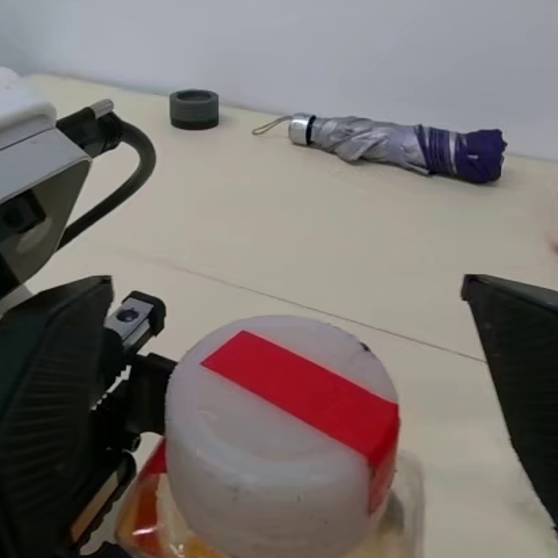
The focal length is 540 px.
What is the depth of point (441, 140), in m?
0.537
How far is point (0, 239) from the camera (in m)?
0.111
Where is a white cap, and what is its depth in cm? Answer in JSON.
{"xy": [272, 492], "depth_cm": 7.8}
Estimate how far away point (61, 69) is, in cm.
81.4
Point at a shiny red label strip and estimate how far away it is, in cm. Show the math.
Location: (359, 418)
Opposite edges: (240, 332), (392, 465)
Apparent size = √((392 - 240)² + (465 - 332)²) = 202 px
True size ≈ 3.4 cm
Depth = focal length × true size / apparent size = 540 × 3.4 / 202 = 9.1 cm
